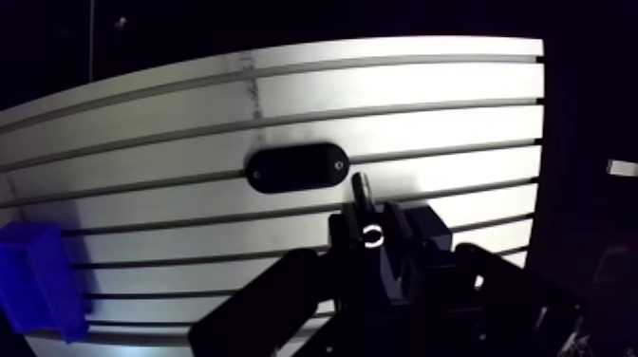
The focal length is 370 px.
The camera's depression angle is 70 degrees.
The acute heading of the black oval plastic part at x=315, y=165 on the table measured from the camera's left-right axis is 5 degrees.
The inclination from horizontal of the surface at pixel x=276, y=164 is 6 degrees.
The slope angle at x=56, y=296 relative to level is 86 degrees.
